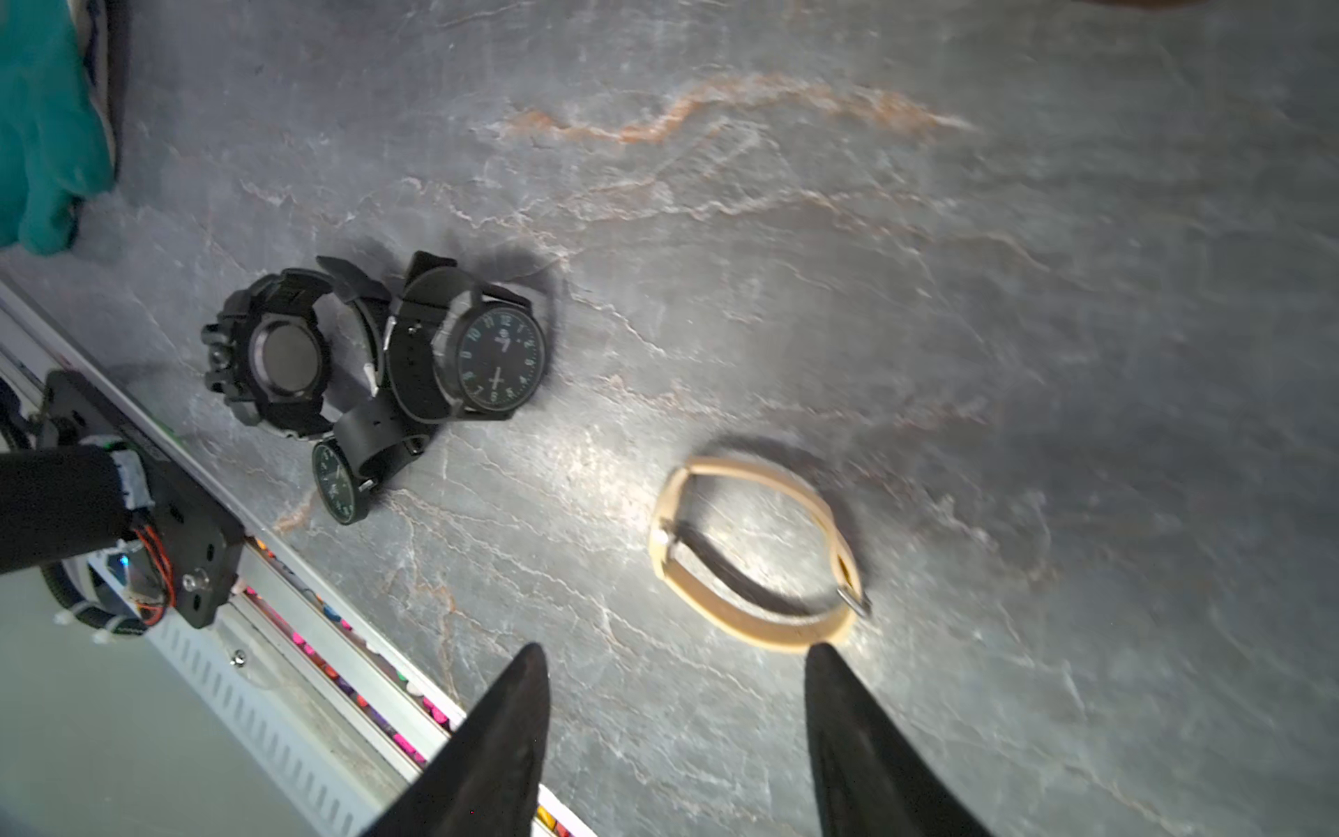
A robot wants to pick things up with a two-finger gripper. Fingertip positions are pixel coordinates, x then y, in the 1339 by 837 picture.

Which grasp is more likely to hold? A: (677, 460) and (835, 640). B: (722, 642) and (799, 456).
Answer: B

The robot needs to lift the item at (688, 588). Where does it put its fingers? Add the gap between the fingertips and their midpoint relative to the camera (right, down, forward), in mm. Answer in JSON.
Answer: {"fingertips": [[717, 647], [788, 445]], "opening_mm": 78, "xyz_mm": [29, 49, 173]}

